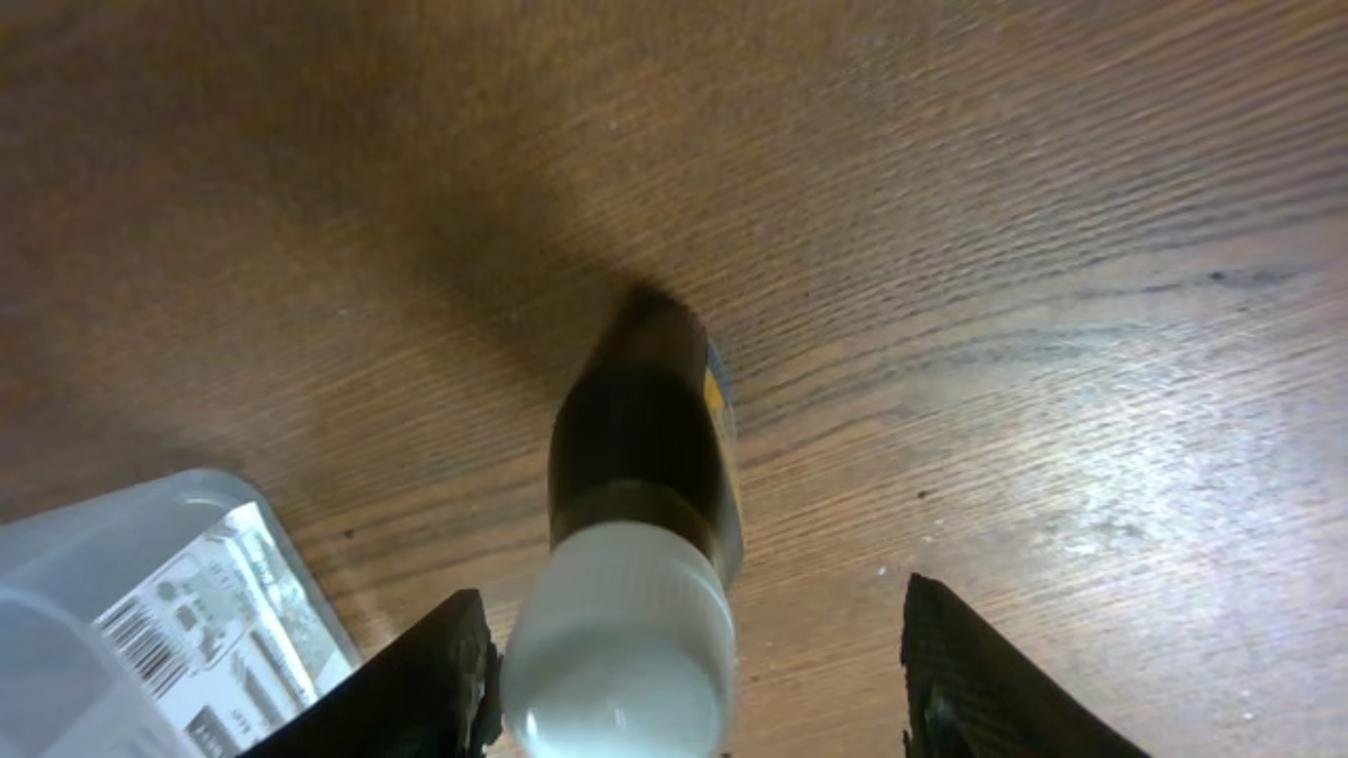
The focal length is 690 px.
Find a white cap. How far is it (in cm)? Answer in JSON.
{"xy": [620, 653], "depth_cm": 8.3}
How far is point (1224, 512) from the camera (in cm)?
19.0
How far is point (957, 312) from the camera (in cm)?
17.7
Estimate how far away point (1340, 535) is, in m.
0.190
